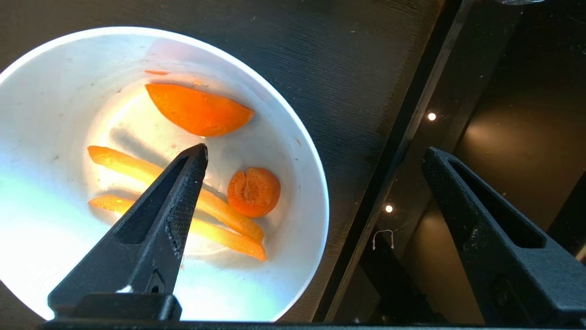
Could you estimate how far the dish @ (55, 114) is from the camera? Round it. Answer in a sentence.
The distance from the camera to the dish @ (55, 114) is 11 cm.
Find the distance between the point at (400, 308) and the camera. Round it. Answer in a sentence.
Relative to the camera, the point at (400, 308) sits at a depth of 17 cm.
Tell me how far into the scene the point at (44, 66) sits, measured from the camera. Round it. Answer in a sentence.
The point at (44, 66) lies at roughly 9 cm from the camera.
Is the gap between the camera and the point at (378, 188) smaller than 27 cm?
yes
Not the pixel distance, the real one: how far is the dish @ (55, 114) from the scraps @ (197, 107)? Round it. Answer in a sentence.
A straight line from the dish @ (55, 114) to the scraps @ (197, 107) would be 5 cm long.
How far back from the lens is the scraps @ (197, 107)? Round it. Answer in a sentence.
The camera's distance to the scraps @ (197, 107) comes out to 13 cm.
